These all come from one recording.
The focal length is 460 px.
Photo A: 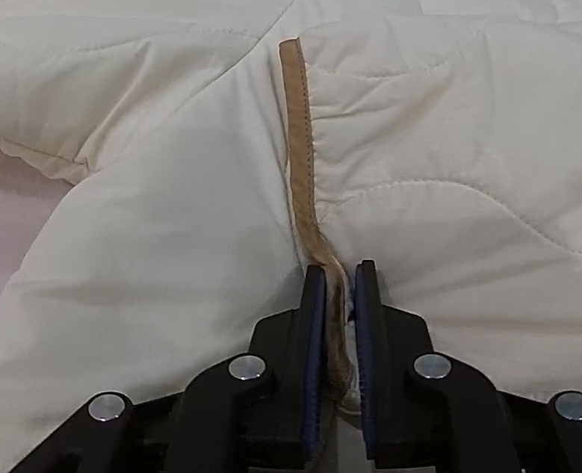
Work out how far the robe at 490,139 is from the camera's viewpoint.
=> In camera coordinates, the robe at 490,139 has a depth of 0.127 m.
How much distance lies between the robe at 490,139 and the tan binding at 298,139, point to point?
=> The distance from the robe at 490,139 to the tan binding at 298,139 is 0.058 m.
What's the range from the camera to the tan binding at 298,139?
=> The tan binding at 298,139 appears at a camera distance of 0.126 m.
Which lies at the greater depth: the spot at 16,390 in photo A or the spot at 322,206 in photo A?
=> Between the spot at 16,390 in photo A and the spot at 322,206 in photo A, the object deeper in the scene is the spot at 322,206 in photo A.
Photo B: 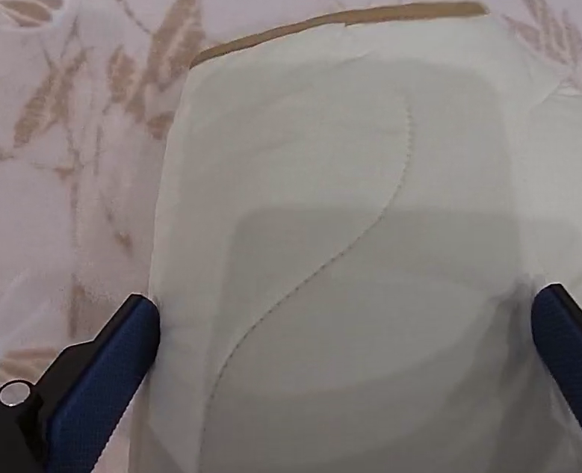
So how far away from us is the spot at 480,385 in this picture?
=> Measured from the camera, the spot at 480,385 is 0.124 m away.
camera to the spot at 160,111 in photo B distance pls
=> The spot at 160,111 in photo B sits 0.171 m from the camera.
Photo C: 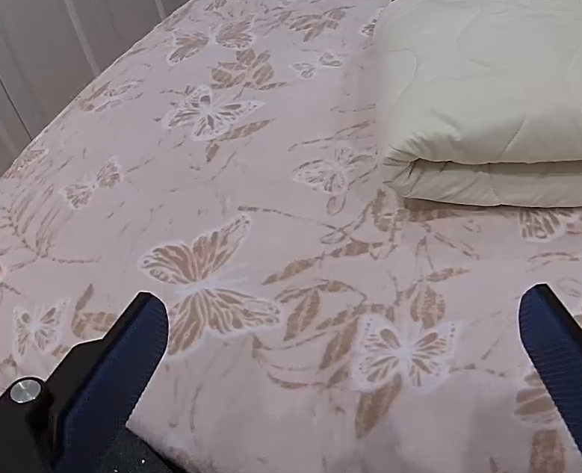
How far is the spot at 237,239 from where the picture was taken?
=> The depth of the spot at 237,239 is 0.377 m.
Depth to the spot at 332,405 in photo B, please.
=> Relative to the camera, the spot at 332,405 in photo B sits at a depth of 0.123 m.
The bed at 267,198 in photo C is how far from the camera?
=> The camera sees the bed at 267,198 in photo C at a depth of 0.405 m.
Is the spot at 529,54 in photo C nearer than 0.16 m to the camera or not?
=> no
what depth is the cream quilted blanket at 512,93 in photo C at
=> The distance between the lens and the cream quilted blanket at 512,93 in photo C is 0.294 m.
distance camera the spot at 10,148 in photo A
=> Along the camera's viewing axis, the spot at 10,148 in photo A is 0.127 m out.
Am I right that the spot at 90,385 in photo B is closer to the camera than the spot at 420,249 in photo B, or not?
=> yes
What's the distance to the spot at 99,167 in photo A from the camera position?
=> The z-distance from the camera to the spot at 99,167 in photo A is 0.128 m.
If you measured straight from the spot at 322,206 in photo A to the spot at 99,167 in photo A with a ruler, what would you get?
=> The straight-line distance between the spot at 322,206 in photo A and the spot at 99,167 in photo A is 0.067 m.
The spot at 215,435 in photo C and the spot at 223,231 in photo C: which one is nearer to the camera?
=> In the comparison between the spot at 215,435 in photo C and the spot at 223,231 in photo C, the closer to the camera is the spot at 215,435 in photo C.
